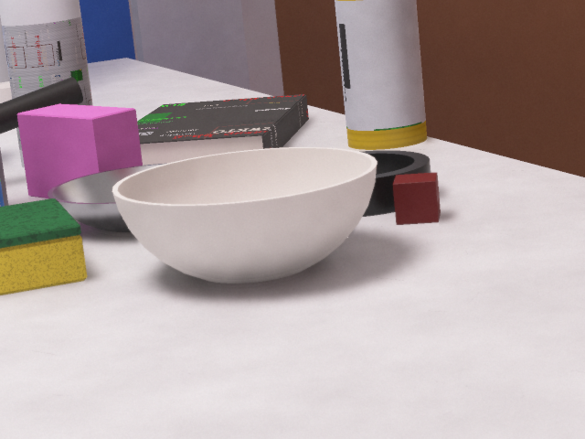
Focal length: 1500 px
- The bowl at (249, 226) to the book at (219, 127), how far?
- Approximately 17.2 inches.
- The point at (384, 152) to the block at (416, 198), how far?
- Approximately 4.6 inches.
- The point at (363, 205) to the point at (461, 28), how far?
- Approximately 31.6 inches.
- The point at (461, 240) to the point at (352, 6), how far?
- Approximately 13.2 inches.
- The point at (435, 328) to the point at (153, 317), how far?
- Approximately 6.1 inches.
